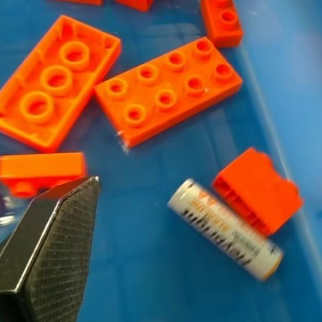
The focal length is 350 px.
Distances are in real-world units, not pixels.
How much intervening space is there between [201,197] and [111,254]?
1.65 inches

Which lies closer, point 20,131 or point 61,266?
point 61,266

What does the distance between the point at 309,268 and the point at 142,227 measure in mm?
72

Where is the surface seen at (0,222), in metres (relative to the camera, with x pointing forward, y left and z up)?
(0.136, 0.062, -0.024)

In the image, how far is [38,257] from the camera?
0.202 ft

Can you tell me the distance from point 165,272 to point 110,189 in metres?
0.041

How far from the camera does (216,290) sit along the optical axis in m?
0.137

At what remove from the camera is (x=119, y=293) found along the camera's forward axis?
0.131 metres

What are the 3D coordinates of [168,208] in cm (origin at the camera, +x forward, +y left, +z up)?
(14.8, -0.3, -2.0)

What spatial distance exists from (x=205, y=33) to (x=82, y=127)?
0.085m

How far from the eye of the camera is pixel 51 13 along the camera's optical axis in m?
0.182

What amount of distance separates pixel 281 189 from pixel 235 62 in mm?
73

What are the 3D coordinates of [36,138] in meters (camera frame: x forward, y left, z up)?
(0.145, 0.051, 0.009)

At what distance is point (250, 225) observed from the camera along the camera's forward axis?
5.59 inches

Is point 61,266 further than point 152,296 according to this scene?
No

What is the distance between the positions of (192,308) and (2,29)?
0.158m

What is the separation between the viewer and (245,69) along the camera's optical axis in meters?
0.180

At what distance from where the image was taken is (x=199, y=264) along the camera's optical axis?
0.460 feet

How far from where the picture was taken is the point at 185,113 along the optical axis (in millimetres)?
162

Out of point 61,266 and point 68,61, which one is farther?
point 68,61

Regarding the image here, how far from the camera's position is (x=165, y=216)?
14.6 centimetres
